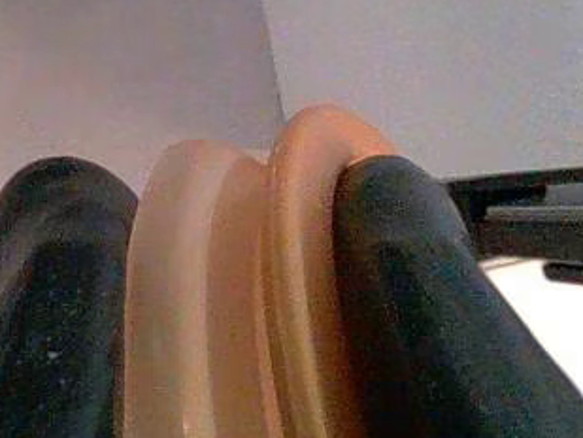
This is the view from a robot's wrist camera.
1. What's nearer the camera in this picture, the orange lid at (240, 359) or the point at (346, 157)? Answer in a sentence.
In the comparison between the orange lid at (240, 359) and the point at (346, 157), the closer to the camera is the orange lid at (240, 359).
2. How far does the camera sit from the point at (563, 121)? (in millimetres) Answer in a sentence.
The distance between the lens and the point at (563, 121) is 367mm.
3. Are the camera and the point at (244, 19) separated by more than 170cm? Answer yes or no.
no
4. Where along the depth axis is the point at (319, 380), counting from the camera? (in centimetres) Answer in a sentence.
In this image, the depth of the point at (319, 380) is roughly 7.1cm.
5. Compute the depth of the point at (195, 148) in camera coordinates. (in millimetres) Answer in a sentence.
The distance between the lens and the point at (195, 148) is 104mm.
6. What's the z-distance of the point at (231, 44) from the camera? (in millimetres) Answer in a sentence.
Measured from the camera, the point at (231, 44) is 698mm away.
